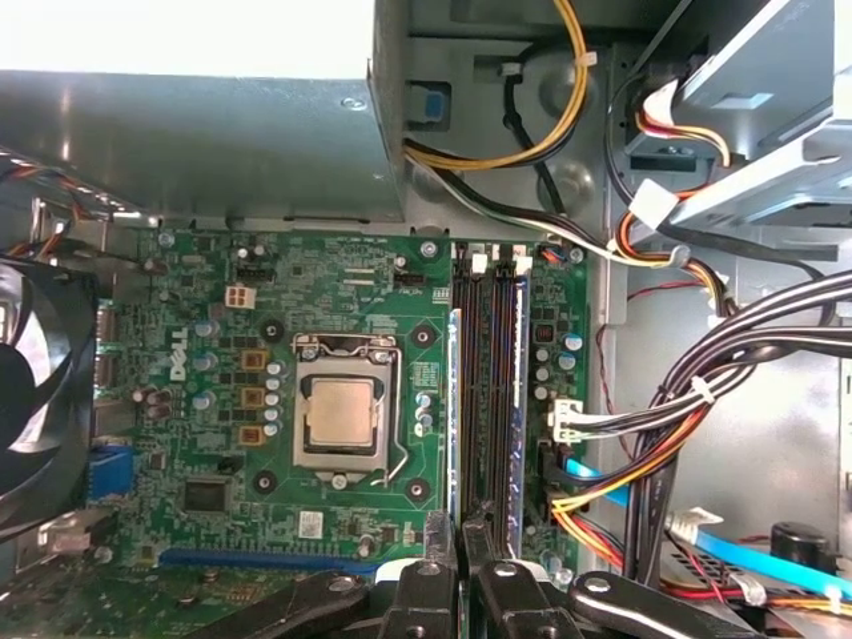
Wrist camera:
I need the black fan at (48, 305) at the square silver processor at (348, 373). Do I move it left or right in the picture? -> right
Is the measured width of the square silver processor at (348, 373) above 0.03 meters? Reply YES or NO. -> YES
